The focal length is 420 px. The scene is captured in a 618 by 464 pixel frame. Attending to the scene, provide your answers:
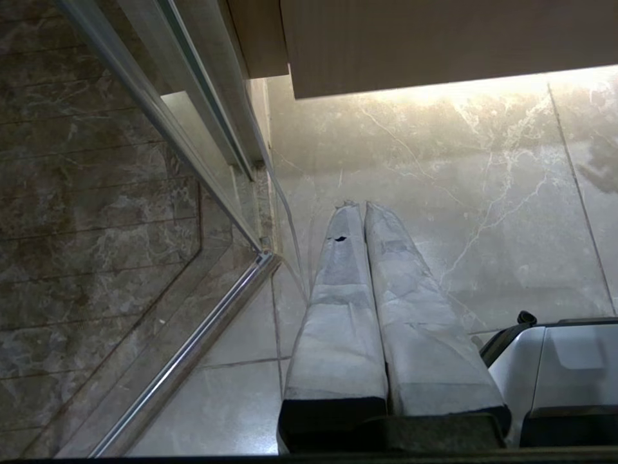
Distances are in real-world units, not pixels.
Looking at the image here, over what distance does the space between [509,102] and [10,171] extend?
0.971m

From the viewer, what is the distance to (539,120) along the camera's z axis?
2.617 feet

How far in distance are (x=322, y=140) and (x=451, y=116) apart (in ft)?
0.854

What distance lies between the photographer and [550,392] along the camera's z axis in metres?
0.446

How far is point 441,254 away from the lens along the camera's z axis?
0.735 metres

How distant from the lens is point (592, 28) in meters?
0.576

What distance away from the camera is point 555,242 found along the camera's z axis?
731mm

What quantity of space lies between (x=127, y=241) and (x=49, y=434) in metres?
0.324

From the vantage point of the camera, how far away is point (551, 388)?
1.465 feet

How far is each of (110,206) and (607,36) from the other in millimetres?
850

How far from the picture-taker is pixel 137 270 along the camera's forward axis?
713mm

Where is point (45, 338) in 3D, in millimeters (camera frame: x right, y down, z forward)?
(-436, 176, 695)

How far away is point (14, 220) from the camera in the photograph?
2.514ft

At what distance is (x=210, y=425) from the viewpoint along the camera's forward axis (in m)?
0.671

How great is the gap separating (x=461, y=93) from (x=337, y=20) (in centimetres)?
40.8

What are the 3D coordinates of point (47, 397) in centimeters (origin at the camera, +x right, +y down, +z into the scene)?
(-41.9, 26.7, 67.2)

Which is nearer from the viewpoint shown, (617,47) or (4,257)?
(617,47)

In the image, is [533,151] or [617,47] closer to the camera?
[617,47]

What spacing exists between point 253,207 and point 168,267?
0.177 meters

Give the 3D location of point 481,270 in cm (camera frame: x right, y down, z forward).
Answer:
(30.9, 7.0, 72.4)
